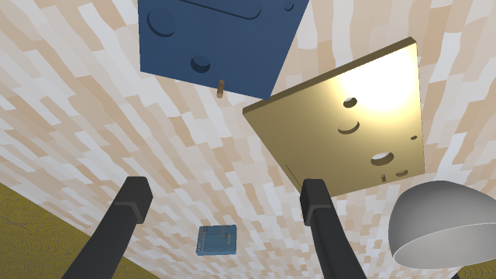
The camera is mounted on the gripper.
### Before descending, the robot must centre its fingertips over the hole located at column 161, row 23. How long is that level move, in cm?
6.3

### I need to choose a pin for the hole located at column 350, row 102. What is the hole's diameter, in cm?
1.4

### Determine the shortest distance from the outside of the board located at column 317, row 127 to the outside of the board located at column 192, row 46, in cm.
0.6

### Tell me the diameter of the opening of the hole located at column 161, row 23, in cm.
2.2

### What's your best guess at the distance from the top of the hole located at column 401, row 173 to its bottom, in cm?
0.6

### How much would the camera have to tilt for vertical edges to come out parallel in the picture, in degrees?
44

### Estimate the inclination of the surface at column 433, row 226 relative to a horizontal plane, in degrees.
87

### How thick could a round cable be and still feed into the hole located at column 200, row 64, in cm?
1.7

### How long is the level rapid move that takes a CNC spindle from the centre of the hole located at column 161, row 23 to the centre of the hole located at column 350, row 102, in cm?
18.7

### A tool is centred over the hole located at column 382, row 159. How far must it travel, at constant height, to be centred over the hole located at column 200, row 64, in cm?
24.8

